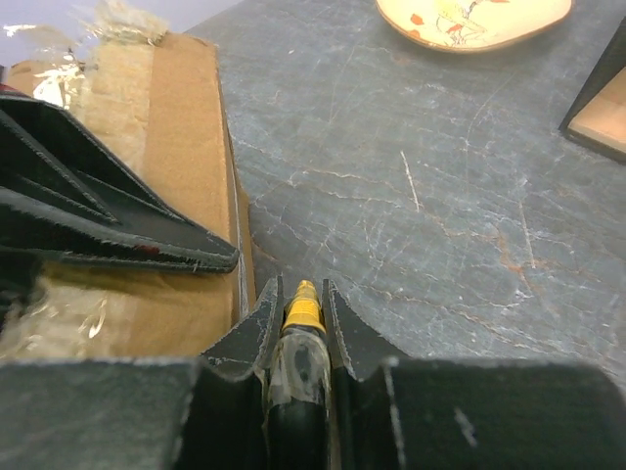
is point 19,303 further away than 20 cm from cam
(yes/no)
no
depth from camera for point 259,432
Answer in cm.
Roughly 6.1 cm from the viewpoint.
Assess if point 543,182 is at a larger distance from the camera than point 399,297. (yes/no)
yes
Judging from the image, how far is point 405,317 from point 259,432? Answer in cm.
About 20.6 cm, straight-line.
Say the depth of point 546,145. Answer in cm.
Around 32.2 cm.
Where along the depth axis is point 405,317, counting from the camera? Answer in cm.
25.3 cm from the camera.
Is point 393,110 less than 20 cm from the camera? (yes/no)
no
